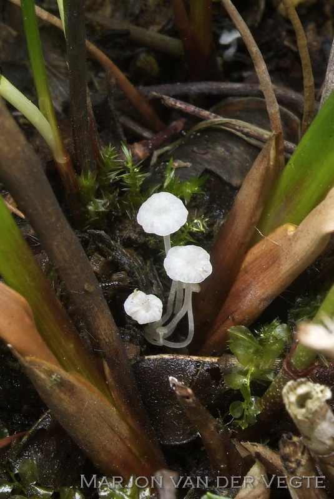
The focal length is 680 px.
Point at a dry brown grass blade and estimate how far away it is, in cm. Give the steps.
Pixel: (236, 236)
Endpoints: (202, 339), (275, 135)
Size in the image = sqrt((275 - 202)^2 + (339 - 135)^2) = 217 px
Physical size ≈ 4.0 cm
Distance from the camera = focal length * physical size / size in the image = 680 * 4.0 / 217 = 12.5 cm
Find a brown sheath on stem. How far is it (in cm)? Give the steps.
Pixel: (91, 421)
Endpoints: (16, 354), (148, 476)
Size in the image = sqrt((148 - 16)^2 + (476 - 354)^2) = 180 px
Physical size ≈ 2.9 cm
Distance from the camera = focal length * physical size / size in the image = 680 * 2.9 / 180 = 11.0 cm
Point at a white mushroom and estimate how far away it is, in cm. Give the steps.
Pixel: (189, 277)
Endpoints: (167, 345), (195, 246)
Size in the image = sqrt((195 - 167)^2 + (345 - 246)^2) = 103 px
Physical size ≈ 1.8 cm
Distance from the camera = focal length * physical size / size in the image = 680 * 1.8 / 103 = 11.9 cm
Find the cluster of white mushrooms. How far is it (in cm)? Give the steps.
Pixel: (175, 268)
Endpoints: (167, 345), (171, 194)
Size in the image = sqrt((171 - 167)^2 + (345 - 194)^2) = 151 px
Physical size ≈ 2.7 cm
Distance from the camera = focal length * physical size / size in the image = 680 * 2.7 / 151 = 12.2 cm
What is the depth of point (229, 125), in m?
0.154
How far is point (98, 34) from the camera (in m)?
0.171
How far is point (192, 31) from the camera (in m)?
0.160
